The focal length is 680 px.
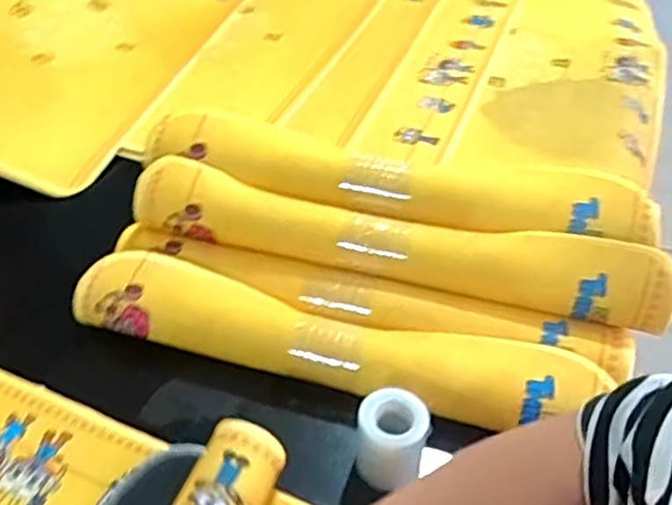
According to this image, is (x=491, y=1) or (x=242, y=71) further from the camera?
(x=491, y=1)

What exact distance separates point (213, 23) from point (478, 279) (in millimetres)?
946

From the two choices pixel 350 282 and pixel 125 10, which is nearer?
pixel 350 282

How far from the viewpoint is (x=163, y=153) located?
724 millimetres

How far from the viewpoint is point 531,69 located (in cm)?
121.7

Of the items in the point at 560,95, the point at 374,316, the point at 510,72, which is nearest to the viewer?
the point at 374,316

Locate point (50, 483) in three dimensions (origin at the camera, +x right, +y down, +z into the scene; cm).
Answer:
(-23.7, 19.1, 55.3)

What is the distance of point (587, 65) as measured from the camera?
124.6 centimetres

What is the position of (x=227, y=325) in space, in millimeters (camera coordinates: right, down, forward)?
(-101, 69, 634)

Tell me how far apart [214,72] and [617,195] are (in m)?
0.791

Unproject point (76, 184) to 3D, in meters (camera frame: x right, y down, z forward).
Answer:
(-0.366, -0.096, 0.945)

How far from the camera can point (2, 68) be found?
114.0 cm

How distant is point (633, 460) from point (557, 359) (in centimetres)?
27.2

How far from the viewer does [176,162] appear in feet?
2.289

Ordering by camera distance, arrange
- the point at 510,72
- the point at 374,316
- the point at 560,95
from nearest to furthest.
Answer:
the point at 374,316, the point at 560,95, the point at 510,72

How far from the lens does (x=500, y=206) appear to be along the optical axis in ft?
2.125

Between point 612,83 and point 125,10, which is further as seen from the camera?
point 125,10

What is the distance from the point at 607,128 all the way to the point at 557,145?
0.101 m

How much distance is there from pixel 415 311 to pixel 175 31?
0.905 metres

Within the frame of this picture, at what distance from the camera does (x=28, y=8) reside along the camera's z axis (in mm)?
1213

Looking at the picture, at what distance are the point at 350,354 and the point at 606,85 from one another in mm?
749

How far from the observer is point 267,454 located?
521mm

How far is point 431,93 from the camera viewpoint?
1.127m
